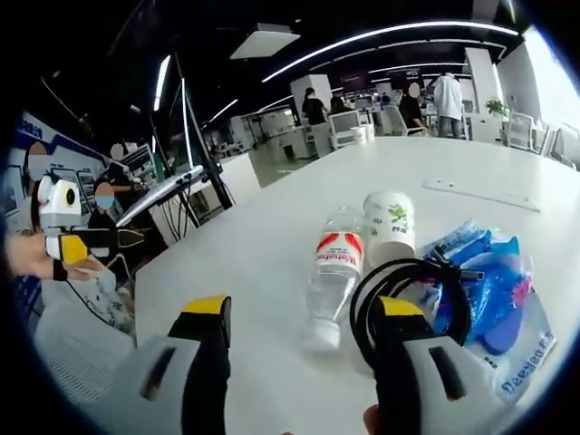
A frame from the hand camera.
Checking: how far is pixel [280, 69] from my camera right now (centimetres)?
I'd estimate 352.9 centimeters.
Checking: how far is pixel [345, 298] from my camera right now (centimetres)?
I'd estimate 14.4 centimeters.
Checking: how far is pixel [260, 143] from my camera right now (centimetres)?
I'd estimate 480.9 centimeters.
